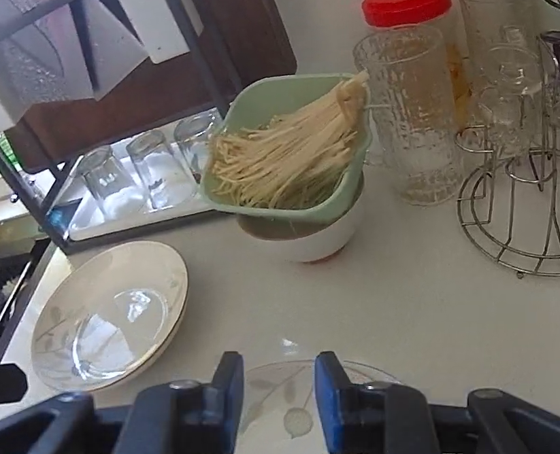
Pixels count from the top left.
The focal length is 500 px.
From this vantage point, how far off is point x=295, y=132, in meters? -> Approximately 0.373 meters.
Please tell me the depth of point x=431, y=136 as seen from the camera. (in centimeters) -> Approximately 41.8 centimeters.
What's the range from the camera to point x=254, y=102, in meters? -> Approximately 0.448 meters.
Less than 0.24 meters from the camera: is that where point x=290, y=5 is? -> No.
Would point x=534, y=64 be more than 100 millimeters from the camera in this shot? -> Yes.
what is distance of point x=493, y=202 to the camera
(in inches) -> Approximately 17.1 inches.
